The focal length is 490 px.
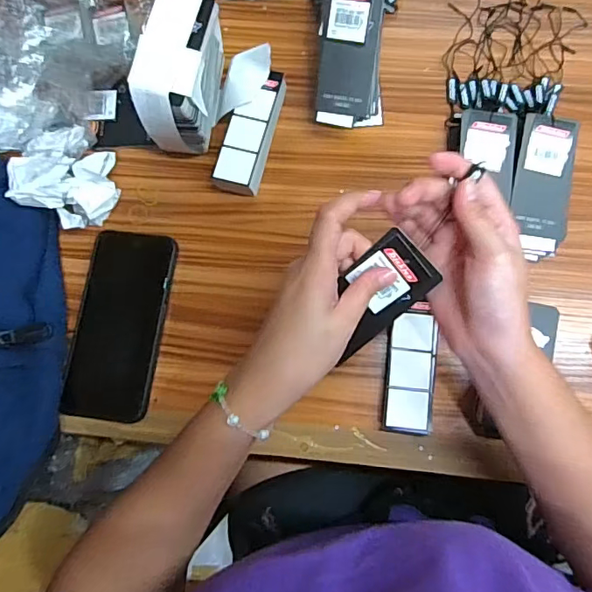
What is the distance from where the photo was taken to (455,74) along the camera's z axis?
47.9cm

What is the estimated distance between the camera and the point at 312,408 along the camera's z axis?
454 millimetres

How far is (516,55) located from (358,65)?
0.178 metres

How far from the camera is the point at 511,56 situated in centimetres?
47.3

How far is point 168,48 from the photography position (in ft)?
1.348

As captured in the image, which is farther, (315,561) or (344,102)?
(344,102)

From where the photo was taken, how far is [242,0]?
52.0 centimetres

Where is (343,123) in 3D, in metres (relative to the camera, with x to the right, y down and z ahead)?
(0.047, -0.166, 0.457)

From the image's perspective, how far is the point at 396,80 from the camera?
0.486 metres

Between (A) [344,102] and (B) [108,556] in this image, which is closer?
(B) [108,556]

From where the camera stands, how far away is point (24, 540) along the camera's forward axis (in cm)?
46.8

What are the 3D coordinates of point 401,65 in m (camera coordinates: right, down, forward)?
(0.112, -0.242, 0.488)

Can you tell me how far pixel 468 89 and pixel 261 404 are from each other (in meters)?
0.375

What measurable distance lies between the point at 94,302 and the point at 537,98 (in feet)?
1.545

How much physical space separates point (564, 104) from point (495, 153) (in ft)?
0.378

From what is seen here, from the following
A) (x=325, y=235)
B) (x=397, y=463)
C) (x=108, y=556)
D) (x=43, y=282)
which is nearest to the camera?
(x=325, y=235)

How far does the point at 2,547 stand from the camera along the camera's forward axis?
1.526 feet

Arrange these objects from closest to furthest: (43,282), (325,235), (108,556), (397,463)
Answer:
1. (325,235)
2. (108,556)
3. (397,463)
4. (43,282)

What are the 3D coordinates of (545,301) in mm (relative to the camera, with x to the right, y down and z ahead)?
(233, 3, 439)

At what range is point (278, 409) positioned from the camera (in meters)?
0.314

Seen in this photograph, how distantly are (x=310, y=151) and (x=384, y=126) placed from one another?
0.259ft

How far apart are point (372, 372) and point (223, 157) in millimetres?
243
